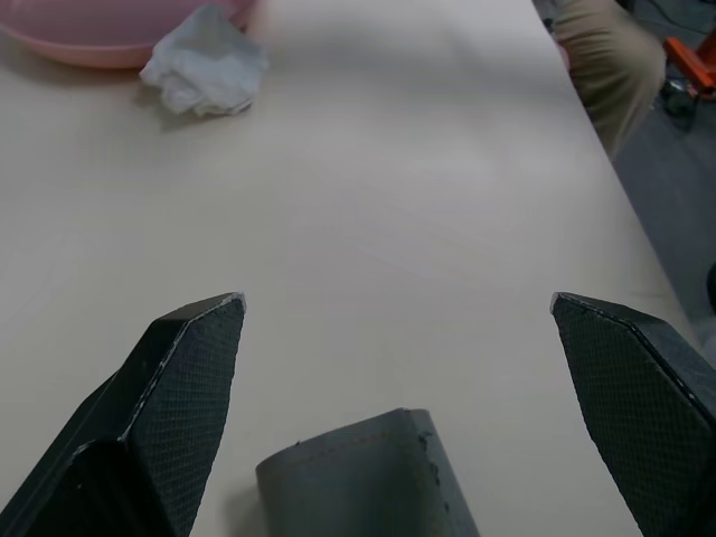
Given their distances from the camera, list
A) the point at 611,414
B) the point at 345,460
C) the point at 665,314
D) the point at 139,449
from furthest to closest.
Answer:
the point at 665,314 > the point at 345,460 > the point at 611,414 > the point at 139,449

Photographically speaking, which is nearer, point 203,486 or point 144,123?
point 203,486

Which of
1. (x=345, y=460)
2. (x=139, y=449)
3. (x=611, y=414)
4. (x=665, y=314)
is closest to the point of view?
(x=139, y=449)

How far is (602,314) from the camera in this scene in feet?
0.271

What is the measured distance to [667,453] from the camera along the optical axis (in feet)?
0.208

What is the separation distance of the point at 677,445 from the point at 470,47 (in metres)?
0.334

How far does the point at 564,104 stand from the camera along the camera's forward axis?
0.299 m

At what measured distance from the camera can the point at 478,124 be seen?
0.910ft

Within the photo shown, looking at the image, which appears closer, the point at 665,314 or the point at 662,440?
the point at 662,440

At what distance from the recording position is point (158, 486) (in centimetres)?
6.0

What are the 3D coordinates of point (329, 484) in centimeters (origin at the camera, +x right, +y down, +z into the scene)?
(-0.9, 6.2, 12.7)

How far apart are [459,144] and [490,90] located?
0.068 m

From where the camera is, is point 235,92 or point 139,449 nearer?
point 139,449

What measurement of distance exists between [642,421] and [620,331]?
0.049 feet

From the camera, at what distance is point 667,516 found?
63mm

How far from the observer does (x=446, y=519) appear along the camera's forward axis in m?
0.124

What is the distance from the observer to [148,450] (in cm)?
5.9

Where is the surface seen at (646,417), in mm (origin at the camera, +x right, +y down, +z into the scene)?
(45, 23, 68)

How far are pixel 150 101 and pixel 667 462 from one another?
0.999 feet

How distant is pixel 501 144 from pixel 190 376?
24.6 centimetres

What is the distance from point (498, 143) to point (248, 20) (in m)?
0.208

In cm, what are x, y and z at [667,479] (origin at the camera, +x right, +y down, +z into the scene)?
(4.5, 3.1, 6.3)

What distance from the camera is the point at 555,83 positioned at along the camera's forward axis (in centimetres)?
31.3
